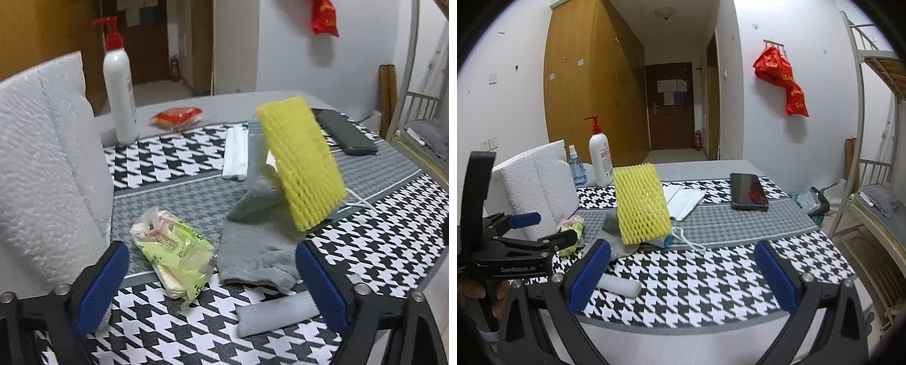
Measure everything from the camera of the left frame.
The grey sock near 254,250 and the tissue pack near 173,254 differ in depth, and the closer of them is the tissue pack.
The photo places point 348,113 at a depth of 1716 mm.
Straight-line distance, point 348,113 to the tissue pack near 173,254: 2048 mm.
